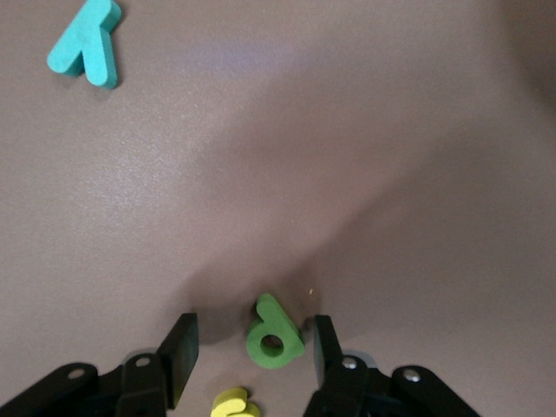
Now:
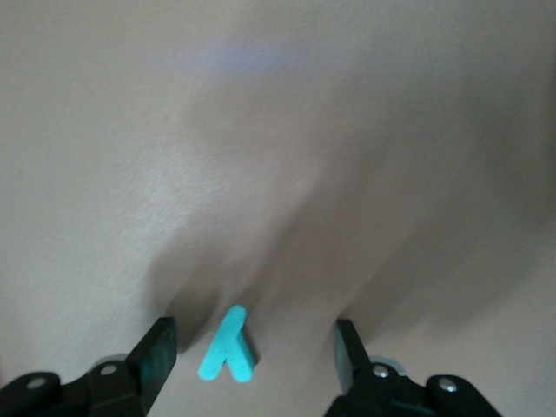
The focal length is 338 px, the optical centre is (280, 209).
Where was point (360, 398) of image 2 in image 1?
on the gripper
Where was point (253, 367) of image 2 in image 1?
[114, 79]
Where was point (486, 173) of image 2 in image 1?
out of view
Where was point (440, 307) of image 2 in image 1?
[331, 71]
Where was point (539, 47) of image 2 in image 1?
out of view
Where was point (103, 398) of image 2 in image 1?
on the gripper
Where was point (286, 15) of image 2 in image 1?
out of view
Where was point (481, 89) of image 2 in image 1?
out of view
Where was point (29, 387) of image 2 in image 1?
on the gripper
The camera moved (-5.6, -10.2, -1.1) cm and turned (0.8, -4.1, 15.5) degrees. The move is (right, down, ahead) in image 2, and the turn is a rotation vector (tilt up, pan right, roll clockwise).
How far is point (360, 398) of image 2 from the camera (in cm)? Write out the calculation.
Same point in image 1: it moves with the camera, so can't triangulate
Estimated depth ≈ 9.3 cm
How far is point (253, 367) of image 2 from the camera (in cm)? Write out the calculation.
Same point in image 1: (114, 79)
Lens distortion: small
Corrected for the turn = (114, 79) rotated by (-0.8, 4.1, -15.5) degrees = (117, 133)
Parallax in y = 133 - 367 = -234 px
Pixels from centre = 133 - 209 = -76 px
Depth = (focal length * move down - pixels from centre * move ahead) / parallax = (338 * (-10.2) - (-76) * (-1.1)) / (-234) = (-3447.6 - 83.6) / (-234) = -3531.2 / (-234) = 15.1 cm
